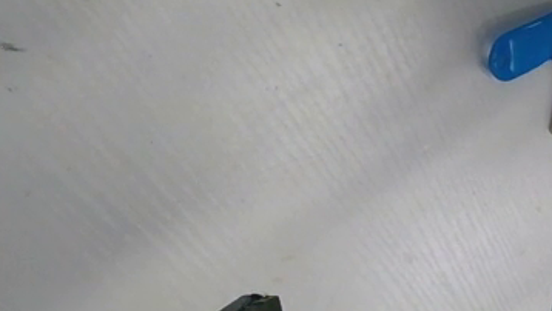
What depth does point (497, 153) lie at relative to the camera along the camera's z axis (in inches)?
12.02

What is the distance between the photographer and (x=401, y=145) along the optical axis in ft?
0.957

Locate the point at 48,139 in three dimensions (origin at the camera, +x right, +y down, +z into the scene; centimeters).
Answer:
(-7.7, -0.5, 25.6)

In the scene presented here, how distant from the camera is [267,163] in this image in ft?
0.917

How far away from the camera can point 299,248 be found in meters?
0.296

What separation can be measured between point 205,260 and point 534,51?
16.6 cm

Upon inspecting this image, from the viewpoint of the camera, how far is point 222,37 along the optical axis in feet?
0.850

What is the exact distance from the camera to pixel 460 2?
276 millimetres

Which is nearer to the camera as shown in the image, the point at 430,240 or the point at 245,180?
the point at 245,180

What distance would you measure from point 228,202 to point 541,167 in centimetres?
15.3

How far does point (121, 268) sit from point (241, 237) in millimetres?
48

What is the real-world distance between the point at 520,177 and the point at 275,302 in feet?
0.680

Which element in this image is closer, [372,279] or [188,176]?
[188,176]

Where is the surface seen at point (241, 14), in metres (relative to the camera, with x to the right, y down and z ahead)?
(-0.011, -0.050, 0.257)

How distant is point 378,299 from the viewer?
12.44 inches

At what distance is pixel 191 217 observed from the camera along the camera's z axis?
279mm

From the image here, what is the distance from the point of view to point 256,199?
283mm

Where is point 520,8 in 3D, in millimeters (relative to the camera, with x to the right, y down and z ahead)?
(106, -65, 284)

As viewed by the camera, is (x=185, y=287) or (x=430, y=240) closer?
(x=185, y=287)

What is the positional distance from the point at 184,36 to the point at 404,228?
0.421 ft

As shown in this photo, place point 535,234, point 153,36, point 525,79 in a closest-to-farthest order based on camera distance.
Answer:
point 153,36
point 525,79
point 535,234

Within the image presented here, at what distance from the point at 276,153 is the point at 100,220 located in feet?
0.233

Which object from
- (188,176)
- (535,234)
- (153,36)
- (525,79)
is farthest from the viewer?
(535,234)
